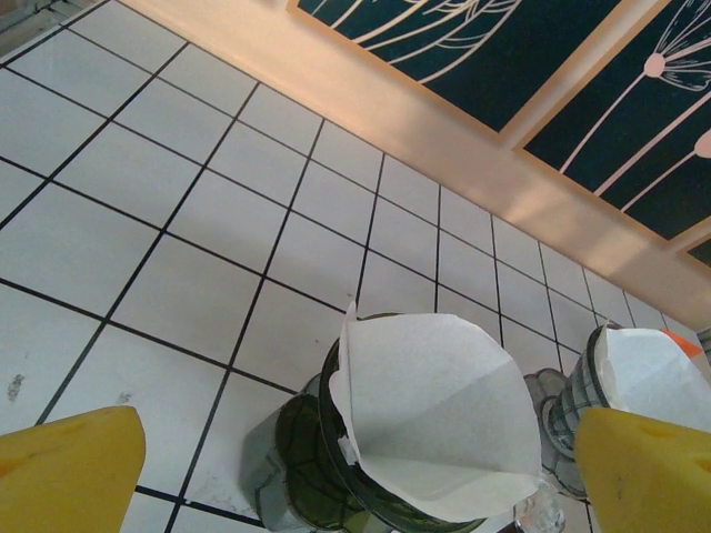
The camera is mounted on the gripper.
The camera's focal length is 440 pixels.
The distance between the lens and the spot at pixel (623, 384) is 0.300 m.
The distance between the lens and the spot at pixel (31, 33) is 0.459 m.
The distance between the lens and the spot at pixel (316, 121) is 0.605 m.
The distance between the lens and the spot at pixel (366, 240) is 0.521 m.
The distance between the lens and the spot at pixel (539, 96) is 0.558 m.
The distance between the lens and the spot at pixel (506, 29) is 0.508 m.
